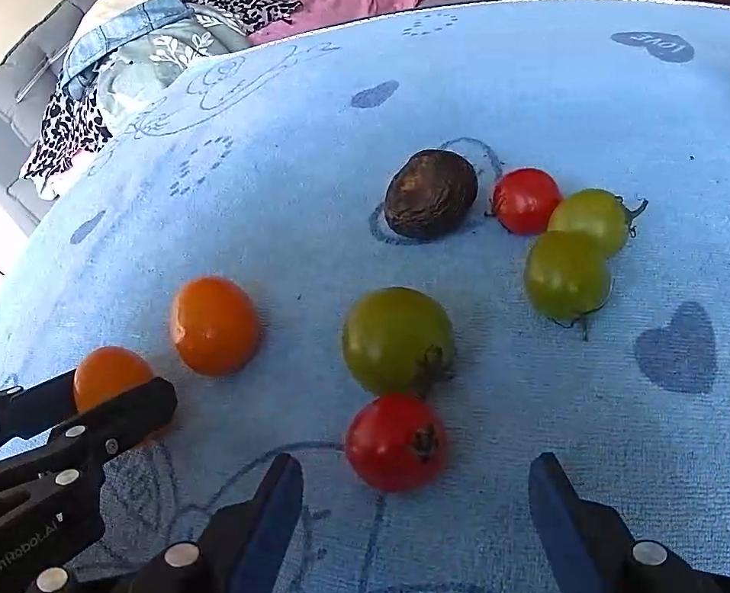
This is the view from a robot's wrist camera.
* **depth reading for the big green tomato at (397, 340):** 13.6 cm
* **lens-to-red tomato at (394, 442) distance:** 11.9 cm
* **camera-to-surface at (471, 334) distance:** 15.9 cm
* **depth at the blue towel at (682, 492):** 10.1 cm
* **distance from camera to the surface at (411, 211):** 18.5 cm
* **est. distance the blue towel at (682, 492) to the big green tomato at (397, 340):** 9.6 cm
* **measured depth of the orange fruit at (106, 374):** 15.9 cm
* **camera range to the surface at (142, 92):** 88.8 cm
